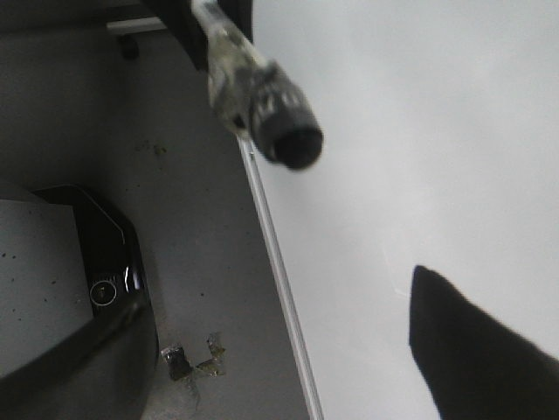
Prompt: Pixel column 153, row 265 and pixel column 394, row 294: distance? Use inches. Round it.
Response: around 32 inches

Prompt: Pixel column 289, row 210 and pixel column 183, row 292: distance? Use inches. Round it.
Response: around 28 inches

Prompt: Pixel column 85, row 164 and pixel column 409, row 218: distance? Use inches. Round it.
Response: around 37 inches

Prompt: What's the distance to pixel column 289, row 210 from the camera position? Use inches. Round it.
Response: around 16 inches

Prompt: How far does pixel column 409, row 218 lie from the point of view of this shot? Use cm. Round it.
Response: around 32 centimetres

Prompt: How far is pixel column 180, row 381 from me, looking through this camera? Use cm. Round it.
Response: around 101 centimetres

